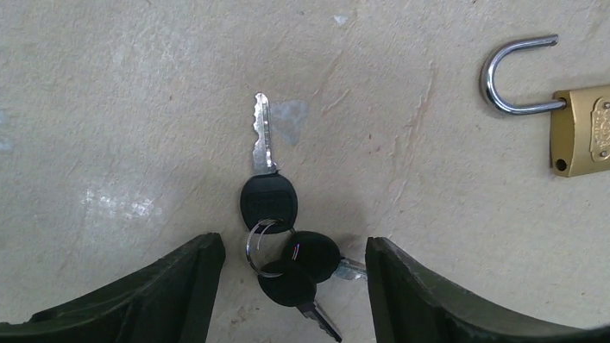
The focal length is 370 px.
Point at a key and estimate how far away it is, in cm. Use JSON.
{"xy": [269, 202], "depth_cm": 14.5}
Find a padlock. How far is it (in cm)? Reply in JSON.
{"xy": [602, 119], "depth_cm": 15.0}
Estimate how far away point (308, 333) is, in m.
0.169
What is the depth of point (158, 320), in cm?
8.7
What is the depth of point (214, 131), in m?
0.141
